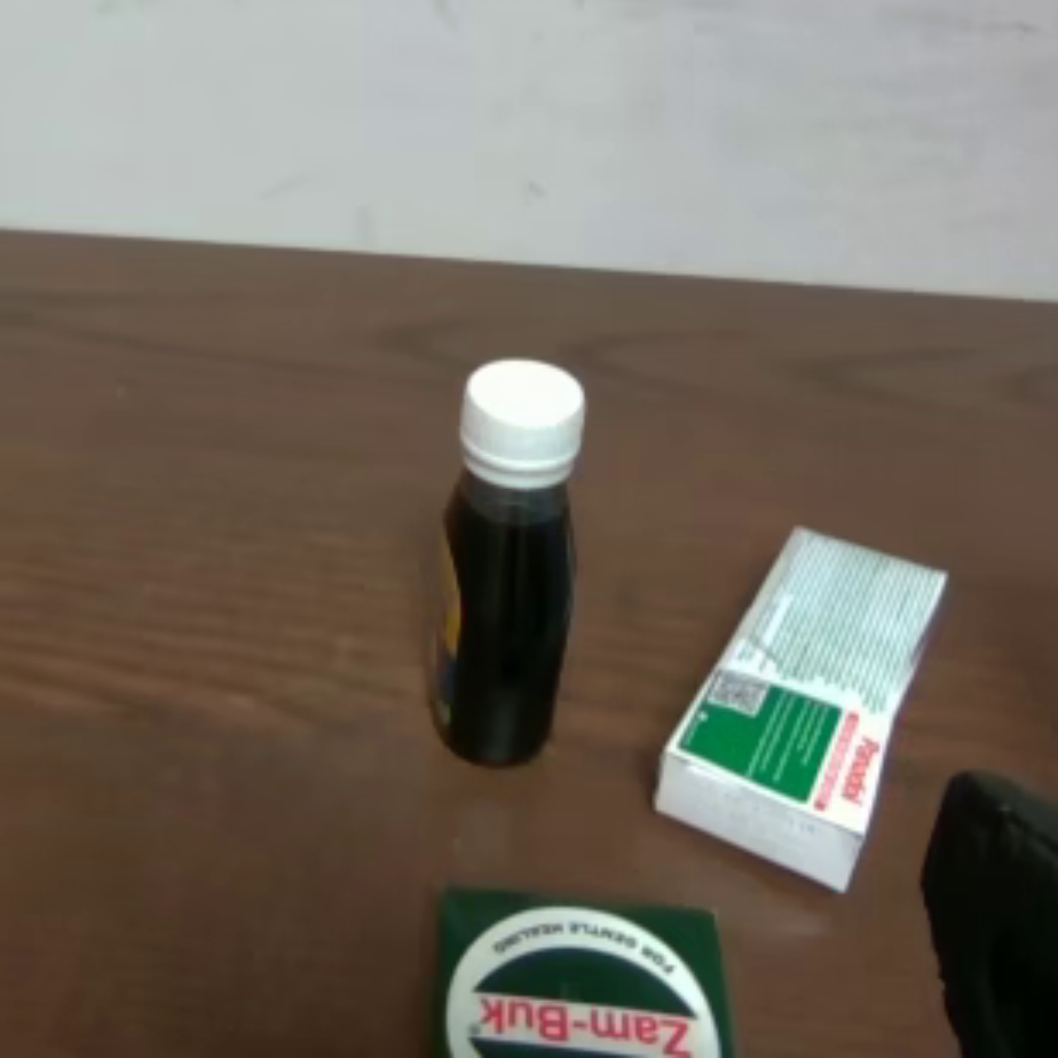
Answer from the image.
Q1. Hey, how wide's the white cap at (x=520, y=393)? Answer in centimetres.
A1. 2.9 centimetres

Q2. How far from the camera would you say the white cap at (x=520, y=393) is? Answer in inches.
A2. 10.6 inches

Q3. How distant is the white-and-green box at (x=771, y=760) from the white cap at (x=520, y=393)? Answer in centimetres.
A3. 11.6 centimetres

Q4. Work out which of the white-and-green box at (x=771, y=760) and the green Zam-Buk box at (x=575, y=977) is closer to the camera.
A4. the green Zam-Buk box

